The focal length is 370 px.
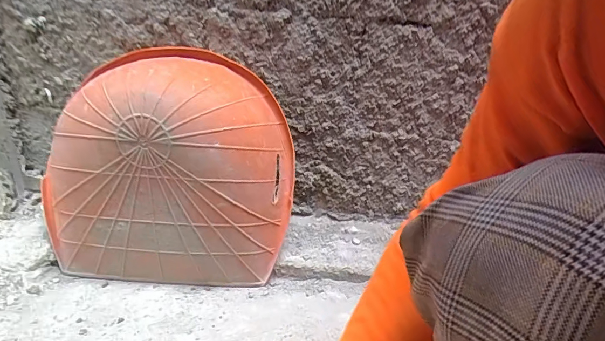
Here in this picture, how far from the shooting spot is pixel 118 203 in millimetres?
616

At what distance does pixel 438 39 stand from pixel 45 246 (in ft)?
2.679

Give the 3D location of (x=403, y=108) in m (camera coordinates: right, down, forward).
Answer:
(0.198, -0.121, 0.732)

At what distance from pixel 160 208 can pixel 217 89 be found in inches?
8.48

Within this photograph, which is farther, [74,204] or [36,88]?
[36,88]

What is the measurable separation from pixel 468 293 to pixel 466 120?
627mm

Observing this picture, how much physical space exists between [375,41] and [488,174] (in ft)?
1.480

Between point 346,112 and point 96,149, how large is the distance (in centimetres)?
44.3

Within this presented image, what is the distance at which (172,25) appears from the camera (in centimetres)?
70.3

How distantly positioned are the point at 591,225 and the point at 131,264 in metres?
0.686

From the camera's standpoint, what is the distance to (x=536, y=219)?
0.545ft

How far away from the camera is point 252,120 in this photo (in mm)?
624

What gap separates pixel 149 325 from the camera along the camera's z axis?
2.004 feet

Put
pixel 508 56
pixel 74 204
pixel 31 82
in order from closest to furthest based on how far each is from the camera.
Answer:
pixel 508 56 < pixel 74 204 < pixel 31 82

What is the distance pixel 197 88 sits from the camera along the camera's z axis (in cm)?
58.9

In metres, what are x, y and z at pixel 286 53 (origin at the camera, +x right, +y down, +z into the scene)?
(-0.030, -0.220, 0.706)

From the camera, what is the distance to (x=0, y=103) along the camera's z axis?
2.357 ft

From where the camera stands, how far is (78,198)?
621mm

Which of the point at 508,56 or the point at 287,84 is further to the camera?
the point at 287,84

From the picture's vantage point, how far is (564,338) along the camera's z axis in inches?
5.81

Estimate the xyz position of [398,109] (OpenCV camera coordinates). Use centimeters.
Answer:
(18.8, -11.9, 73.4)

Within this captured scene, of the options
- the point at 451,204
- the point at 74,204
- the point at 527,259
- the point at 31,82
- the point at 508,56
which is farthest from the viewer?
the point at 31,82

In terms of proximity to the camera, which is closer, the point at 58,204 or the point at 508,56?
the point at 508,56
